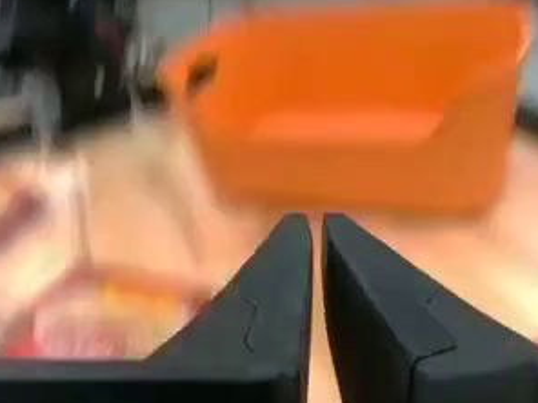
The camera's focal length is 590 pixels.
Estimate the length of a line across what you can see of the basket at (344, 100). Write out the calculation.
True span ~ 24.9 cm
Edges: (169, 104), (515, 104)
Apparent span = 515 - 169 = 346 px
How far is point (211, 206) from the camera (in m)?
0.496
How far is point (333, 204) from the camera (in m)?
0.450
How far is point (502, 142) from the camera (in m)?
0.405
